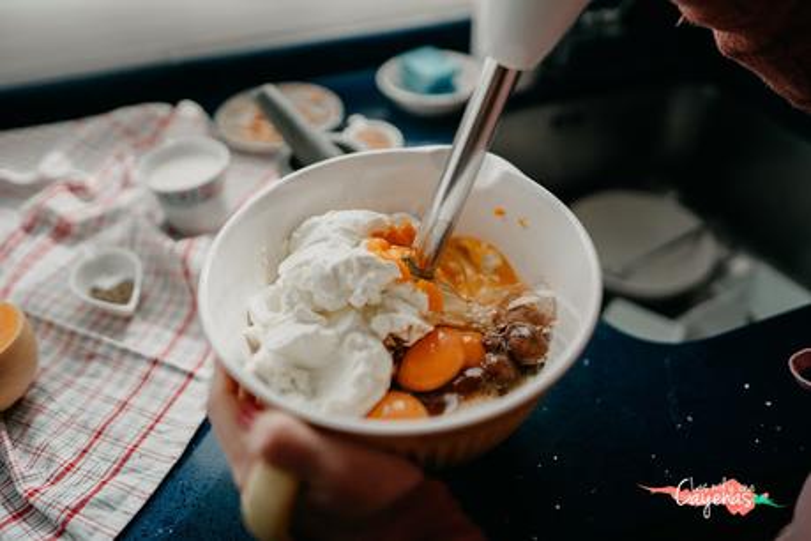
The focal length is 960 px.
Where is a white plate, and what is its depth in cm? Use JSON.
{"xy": [644, 236], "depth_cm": 96.1}
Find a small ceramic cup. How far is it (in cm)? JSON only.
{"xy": [188, 182], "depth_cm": 79.4}
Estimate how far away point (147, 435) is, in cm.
65.5
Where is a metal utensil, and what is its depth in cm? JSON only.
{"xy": [463, 163], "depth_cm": 59.8}
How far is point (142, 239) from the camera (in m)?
0.778
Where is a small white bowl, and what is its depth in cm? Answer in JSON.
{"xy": [260, 129], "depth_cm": 91.0}
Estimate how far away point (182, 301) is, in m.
0.744
